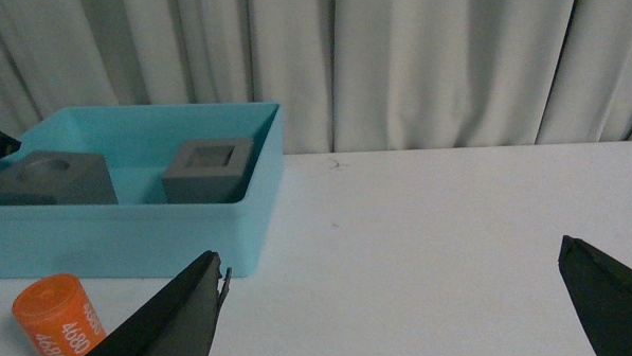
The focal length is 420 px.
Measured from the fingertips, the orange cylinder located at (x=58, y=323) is 33.0 cm away.
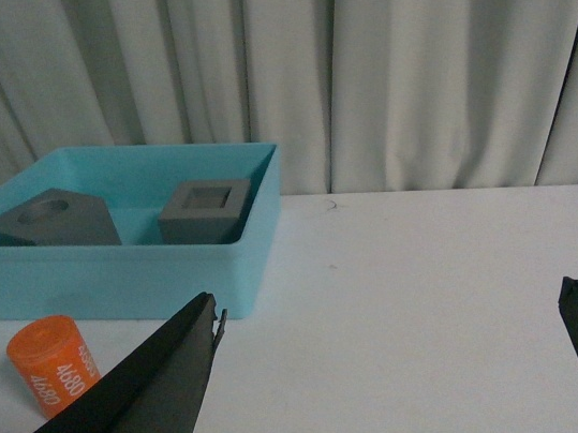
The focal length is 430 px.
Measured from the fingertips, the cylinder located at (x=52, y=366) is 33.2 cm away.
